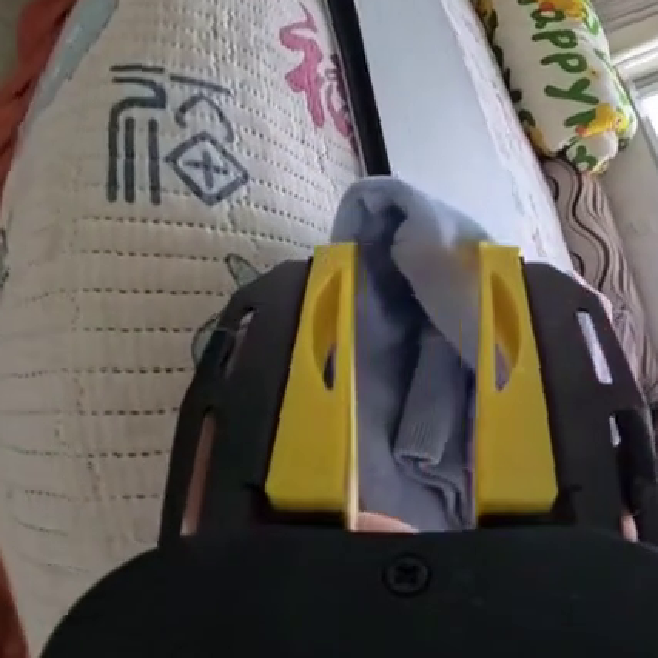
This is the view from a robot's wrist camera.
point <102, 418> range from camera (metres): 0.14
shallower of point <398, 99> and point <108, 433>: point <108, 433>
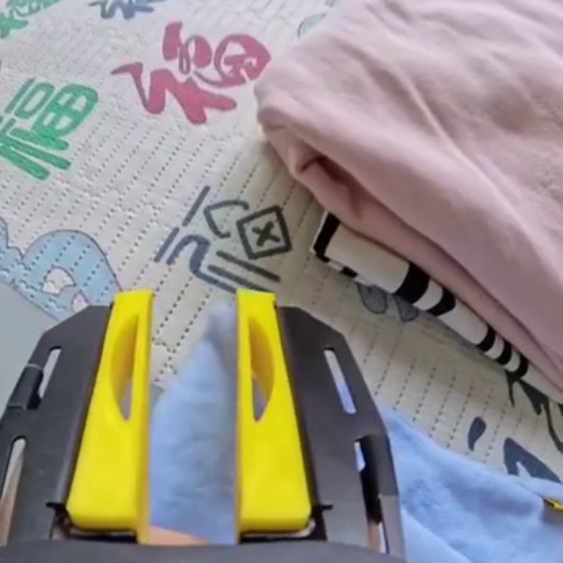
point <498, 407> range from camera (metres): 0.22
